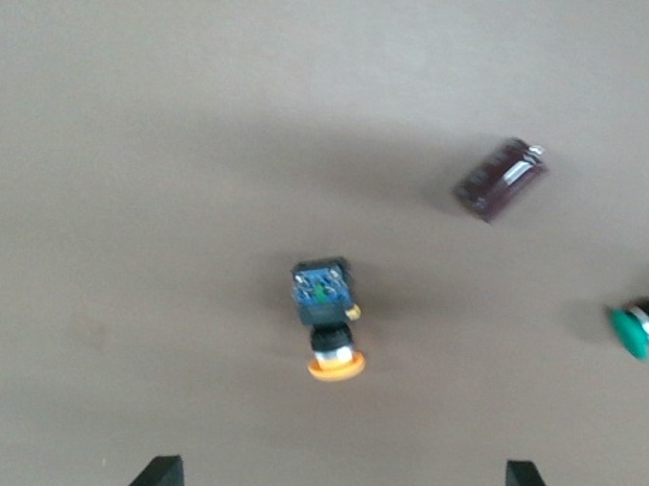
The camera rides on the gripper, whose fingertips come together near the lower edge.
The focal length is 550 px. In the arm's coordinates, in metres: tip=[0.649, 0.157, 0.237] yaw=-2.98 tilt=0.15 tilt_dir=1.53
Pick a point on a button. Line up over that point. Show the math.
Button: pixel (325, 321)
Going straight down, the gripper lands at: (376, 271)
Offset right in the picture ≈ -0.033 m
Offset up in the picture ≈ -0.027 m
Picture right, in the arm's axes = (cos(yaw), sin(yaw)) = (cos(-2.98), sin(-2.98)) = (-0.987, -0.161)
Picture up, in the arm's axes = (-sin(yaw), cos(yaw)) = (0.161, -0.987)
Move = offset right × picture right + offset up × picture up = -0.033 × (-0.987, -0.161) + (-0.027) × (0.161, -0.987) = (0.028, 0.032) m
Target = tip + move = (0.649, 0.157) + (0.028, 0.032) = (0.677, 0.189) m
Distance to move = √(0.028² + 0.032²) = 0.043 m
Lined up before moving (within 0.02 m)? 0.043 ≥ 0.02, so no
